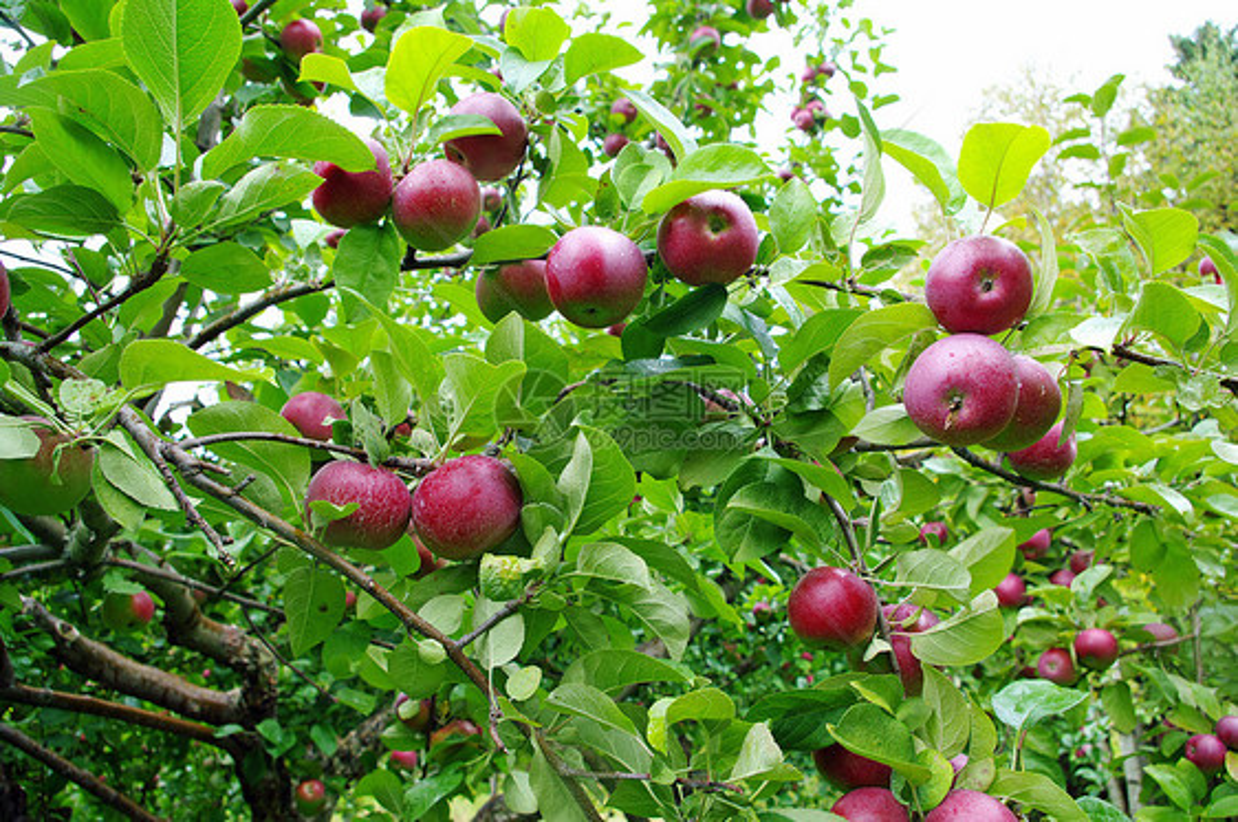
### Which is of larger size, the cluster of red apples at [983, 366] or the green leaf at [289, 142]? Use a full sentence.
Of the cluster of red apples at [983, 366] and the green leaf at [289, 142], the one you would call bigger is the cluster of red apples.

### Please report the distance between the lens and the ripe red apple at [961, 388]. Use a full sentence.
Looking through the camera, the ripe red apple at [961, 388] is about 60.7 cm away.

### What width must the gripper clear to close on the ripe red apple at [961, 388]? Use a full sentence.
A grasp on the ripe red apple at [961, 388] requires a jaw opening of about 7.1 cm.

